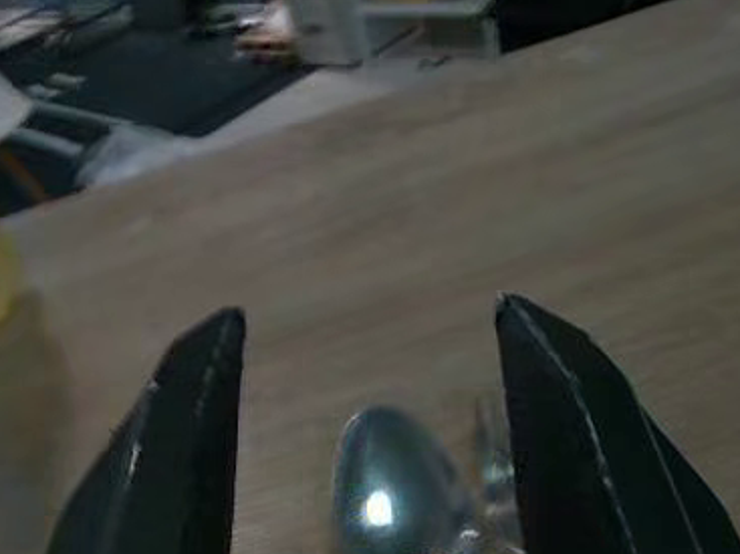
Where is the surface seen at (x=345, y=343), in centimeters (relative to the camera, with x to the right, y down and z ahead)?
(-1.0, 2.5, 31.6)

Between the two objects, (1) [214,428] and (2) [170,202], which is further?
(2) [170,202]

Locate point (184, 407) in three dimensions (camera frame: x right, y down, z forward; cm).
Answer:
(-1.9, 1.3, 8.2)

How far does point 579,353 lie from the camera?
0.093 meters

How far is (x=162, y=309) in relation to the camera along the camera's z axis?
36.7 cm

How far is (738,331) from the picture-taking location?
0.904ft

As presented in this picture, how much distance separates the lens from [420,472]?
9.59 inches

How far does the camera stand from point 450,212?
0.376 m

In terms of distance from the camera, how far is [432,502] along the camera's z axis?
0.774ft

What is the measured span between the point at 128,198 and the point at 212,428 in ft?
1.330

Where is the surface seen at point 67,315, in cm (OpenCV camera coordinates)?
(-14.2, 1.8, 37.9)

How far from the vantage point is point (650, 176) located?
363mm

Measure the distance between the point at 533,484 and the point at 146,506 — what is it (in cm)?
4.4

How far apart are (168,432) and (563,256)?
26.9 cm

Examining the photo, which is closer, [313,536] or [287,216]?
[313,536]

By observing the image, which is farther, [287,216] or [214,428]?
[287,216]

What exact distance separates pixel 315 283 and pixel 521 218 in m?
0.093

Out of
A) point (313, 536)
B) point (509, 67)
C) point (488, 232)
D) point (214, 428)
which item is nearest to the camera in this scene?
point (214, 428)

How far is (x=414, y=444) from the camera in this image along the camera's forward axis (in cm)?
25.3

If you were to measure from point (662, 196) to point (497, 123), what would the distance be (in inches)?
4.45

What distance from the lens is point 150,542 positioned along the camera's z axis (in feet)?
0.222

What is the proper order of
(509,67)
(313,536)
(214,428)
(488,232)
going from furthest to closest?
(509,67)
(488,232)
(313,536)
(214,428)

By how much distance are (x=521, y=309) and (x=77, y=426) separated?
0.252 meters
